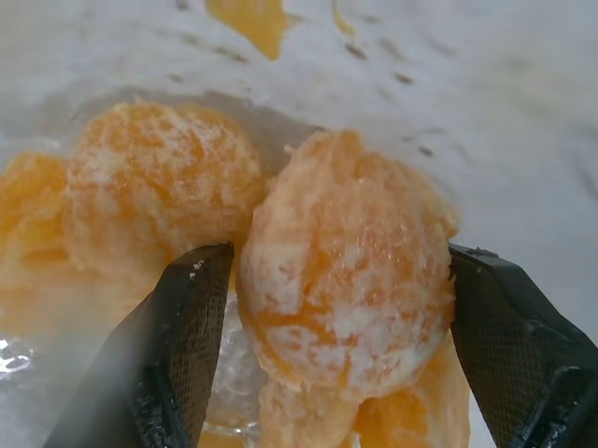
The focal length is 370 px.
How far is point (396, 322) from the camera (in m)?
0.074
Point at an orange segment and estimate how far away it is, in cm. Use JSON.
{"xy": [348, 298], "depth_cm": 7.2}
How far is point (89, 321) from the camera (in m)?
0.089
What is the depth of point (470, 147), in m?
0.095
